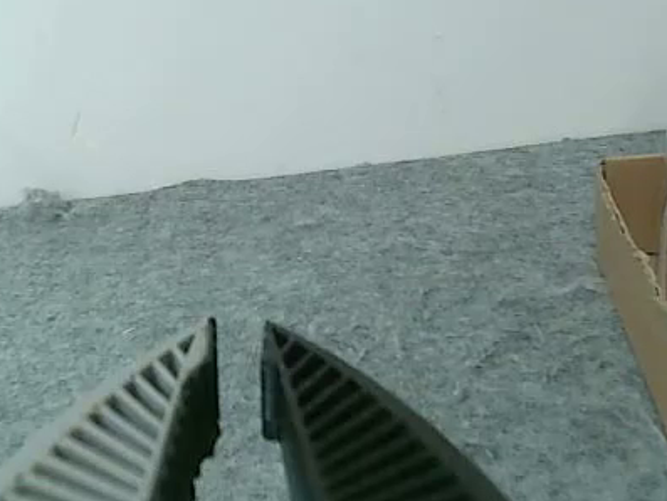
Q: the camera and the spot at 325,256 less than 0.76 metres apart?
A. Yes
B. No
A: A. Yes
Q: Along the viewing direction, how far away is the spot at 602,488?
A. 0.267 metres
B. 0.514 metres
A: A. 0.267 metres
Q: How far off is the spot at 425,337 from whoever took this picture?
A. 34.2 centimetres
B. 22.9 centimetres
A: A. 34.2 centimetres
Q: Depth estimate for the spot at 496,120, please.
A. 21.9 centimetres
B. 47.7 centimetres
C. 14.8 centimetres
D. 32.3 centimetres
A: B. 47.7 centimetres
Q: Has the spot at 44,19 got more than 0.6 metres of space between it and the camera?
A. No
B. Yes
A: A. No
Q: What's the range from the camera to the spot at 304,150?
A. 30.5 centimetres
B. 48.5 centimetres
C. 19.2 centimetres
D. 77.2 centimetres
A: B. 48.5 centimetres
